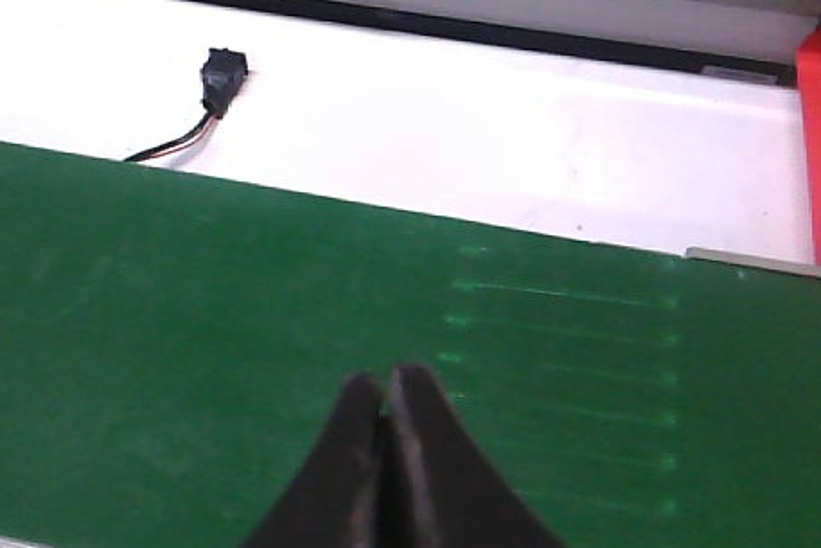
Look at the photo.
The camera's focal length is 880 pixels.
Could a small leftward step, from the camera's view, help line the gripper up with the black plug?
Yes
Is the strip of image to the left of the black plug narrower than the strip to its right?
Yes
